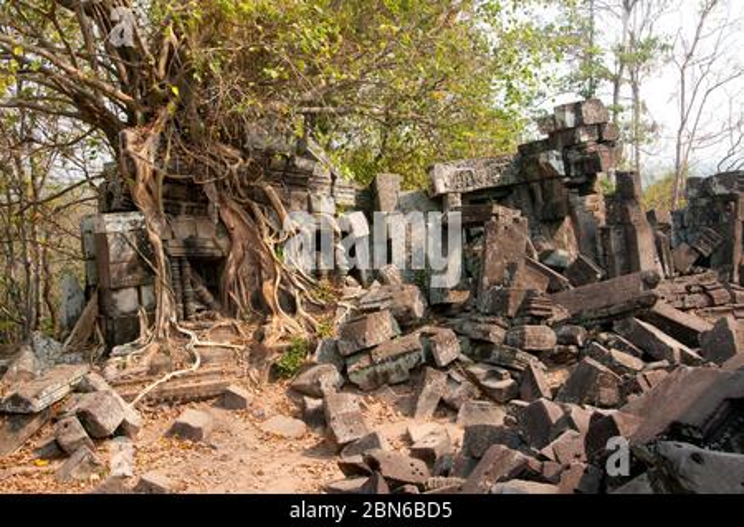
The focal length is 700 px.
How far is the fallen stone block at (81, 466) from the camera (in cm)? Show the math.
Opposite edges: (60, 481), (95, 453)
Actual size ≈ 33.8 cm
Size in the image = √((95 - 60)² + (481 - 453)²) = 45 px
Distance from the camera = focal length × actual size / size in the image = 700 × 33.8 / 45 = 525.8 cm
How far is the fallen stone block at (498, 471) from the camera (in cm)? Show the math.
Opposite edges: (504, 445), (467, 493)
Actual size ≈ 35.3 cm
Size in the image = √((504 - 467)² + (493 - 445)²) = 61 px
Distance from the camera = focal length × actual size / size in the image = 700 × 35.3 / 61 = 405.1 cm
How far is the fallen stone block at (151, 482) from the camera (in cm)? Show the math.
Opposite edges: (133, 488), (175, 488)
Actual size ≈ 28.7 cm
Size in the image = 175 - 133 = 42 px
Distance from the camera = focal length × actual size / size in the image = 700 × 28.7 / 42 = 478.3 cm
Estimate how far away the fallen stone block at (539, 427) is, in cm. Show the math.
Opposite edges: (541, 398), (541, 448)
Actual size ≈ 33.6 cm
Size in the image = 448 - 398 = 50 px
Distance from the camera = focal length × actual size / size in the image = 700 × 33.6 / 50 = 470.4 cm
